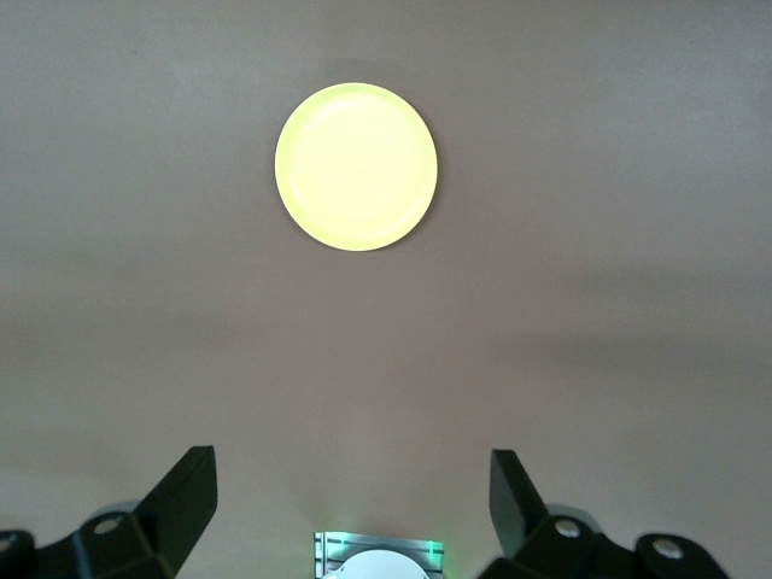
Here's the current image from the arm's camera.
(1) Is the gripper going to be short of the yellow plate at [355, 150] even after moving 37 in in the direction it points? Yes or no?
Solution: no
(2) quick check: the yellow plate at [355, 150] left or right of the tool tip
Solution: left
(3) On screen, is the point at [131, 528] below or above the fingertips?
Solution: below
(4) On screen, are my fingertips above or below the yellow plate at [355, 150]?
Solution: below
